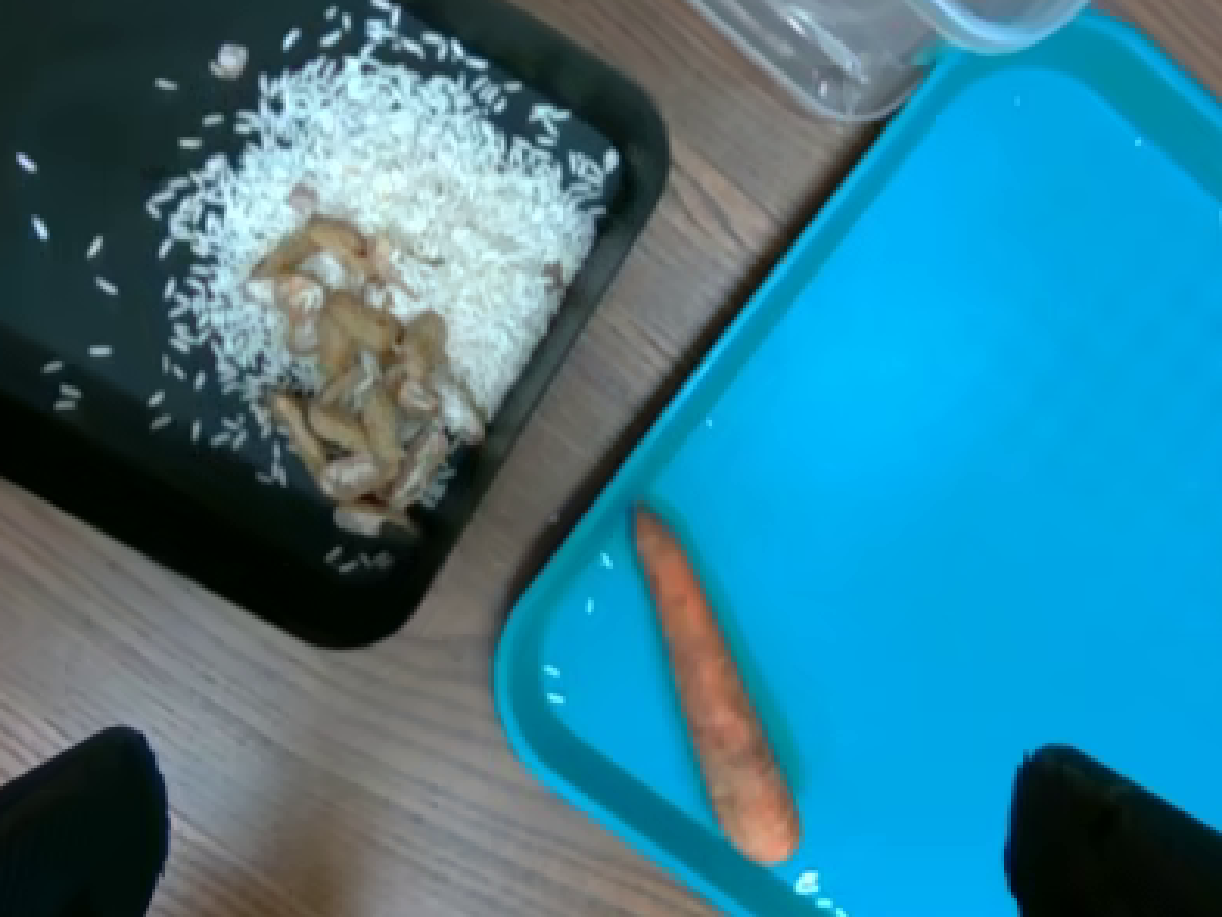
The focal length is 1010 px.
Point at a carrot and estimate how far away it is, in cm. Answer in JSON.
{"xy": [735, 756], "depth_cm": 32.2}
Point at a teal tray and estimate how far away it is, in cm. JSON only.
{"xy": [1117, 486], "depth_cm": 34.3}
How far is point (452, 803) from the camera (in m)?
0.35
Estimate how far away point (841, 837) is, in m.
0.35
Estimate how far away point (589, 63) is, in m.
0.29
